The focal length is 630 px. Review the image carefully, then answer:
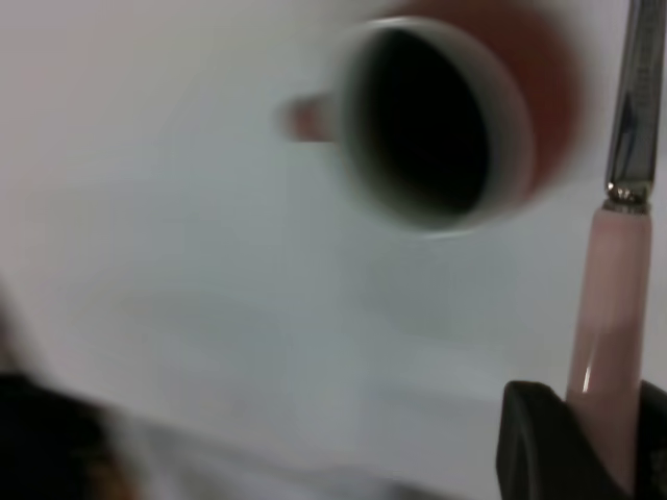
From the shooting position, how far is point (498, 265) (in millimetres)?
336

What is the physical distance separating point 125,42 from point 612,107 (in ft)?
1.002

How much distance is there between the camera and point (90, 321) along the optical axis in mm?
604

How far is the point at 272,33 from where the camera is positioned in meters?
0.357

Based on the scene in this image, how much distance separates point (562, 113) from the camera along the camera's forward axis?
0.287 meters

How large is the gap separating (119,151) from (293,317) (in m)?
0.180

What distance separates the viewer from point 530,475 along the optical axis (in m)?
0.090

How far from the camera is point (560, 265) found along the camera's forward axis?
1.040 ft

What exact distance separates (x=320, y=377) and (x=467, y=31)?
25.7cm

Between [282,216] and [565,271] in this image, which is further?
[282,216]

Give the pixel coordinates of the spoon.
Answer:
(616, 311)

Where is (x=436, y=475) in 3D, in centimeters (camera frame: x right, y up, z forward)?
(7.2, -14.7, 42.6)

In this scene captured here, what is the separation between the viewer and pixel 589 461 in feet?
0.303

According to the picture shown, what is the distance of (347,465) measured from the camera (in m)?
0.475

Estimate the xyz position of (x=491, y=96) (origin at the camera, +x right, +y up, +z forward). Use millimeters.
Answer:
(73, 71, 283)

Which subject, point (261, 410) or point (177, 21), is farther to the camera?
point (261, 410)

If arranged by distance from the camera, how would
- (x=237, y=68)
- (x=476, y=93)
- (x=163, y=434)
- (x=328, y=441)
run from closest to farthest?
(x=476, y=93) → (x=237, y=68) → (x=328, y=441) → (x=163, y=434)
